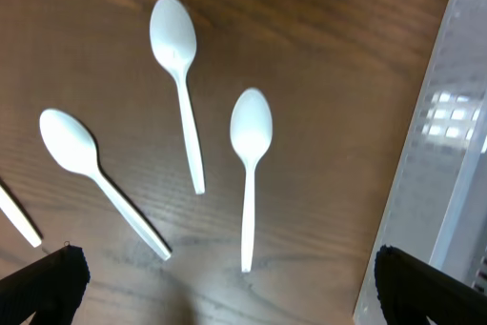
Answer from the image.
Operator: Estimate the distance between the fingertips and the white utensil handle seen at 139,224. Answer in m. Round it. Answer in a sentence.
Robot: The gap is 0.21 m.
